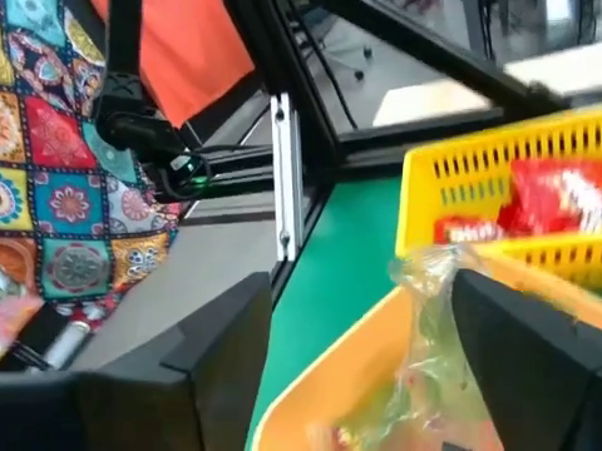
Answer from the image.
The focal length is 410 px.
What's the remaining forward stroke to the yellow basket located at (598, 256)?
0.091 m
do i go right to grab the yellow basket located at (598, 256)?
yes
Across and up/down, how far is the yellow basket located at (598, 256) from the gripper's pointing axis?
right by 0.131 m; down by 0.032 m
